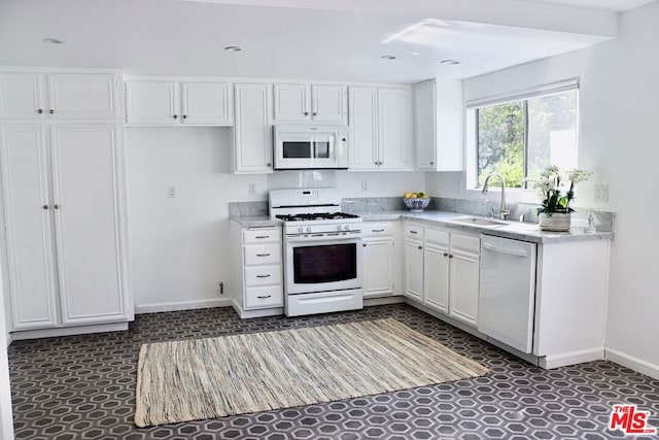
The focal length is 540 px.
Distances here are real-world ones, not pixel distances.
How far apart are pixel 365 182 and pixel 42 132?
3.14 meters

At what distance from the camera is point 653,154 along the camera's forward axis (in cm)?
341

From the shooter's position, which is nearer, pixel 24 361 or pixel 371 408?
pixel 371 408

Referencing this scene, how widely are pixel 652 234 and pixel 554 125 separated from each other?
127cm

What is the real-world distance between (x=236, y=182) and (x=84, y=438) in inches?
120

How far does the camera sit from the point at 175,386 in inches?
134

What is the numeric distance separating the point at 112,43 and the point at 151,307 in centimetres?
262

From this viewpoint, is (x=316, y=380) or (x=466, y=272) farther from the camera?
(x=466, y=272)

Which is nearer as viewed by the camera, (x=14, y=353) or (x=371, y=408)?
(x=371, y=408)

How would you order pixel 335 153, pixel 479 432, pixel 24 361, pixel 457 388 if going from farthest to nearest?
1. pixel 335 153
2. pixel 24 361
3. pixel 457 388
4. pixel 479 432

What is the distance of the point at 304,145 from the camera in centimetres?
524

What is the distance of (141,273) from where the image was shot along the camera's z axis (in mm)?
5219

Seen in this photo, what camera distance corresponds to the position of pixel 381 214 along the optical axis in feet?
18.0

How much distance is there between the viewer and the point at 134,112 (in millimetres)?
4855

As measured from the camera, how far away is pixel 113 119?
4441mm

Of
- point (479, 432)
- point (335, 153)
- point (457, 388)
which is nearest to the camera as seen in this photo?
point (479, 432)

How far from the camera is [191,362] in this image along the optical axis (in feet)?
12.6

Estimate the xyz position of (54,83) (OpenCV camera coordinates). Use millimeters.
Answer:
(-2212, -1092, 4320)

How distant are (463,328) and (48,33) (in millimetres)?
3707

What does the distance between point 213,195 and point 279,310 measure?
133 centimetres

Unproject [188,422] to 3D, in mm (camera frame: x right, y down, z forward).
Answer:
(-766, 1106, 2934)

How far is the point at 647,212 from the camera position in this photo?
3.46 meters

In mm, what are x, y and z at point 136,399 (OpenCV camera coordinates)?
(-1154, 1071, 3217)
